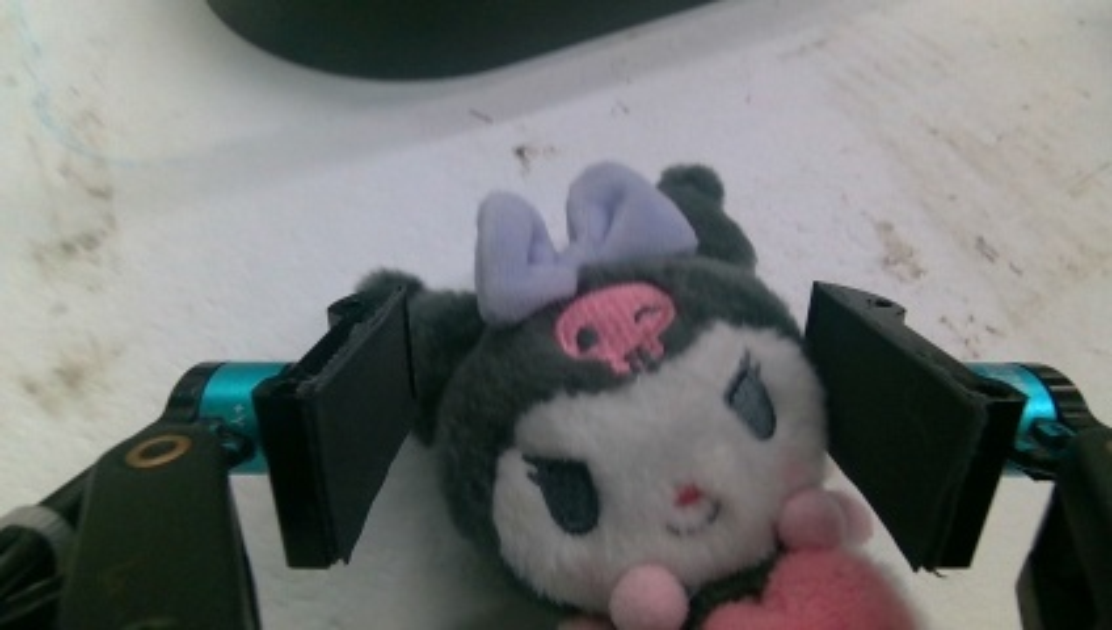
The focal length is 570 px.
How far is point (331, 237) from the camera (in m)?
0.15
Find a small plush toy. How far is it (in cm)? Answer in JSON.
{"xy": [622, 423], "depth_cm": 8.0}
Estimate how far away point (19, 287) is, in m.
0.14
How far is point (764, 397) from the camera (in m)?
0.09
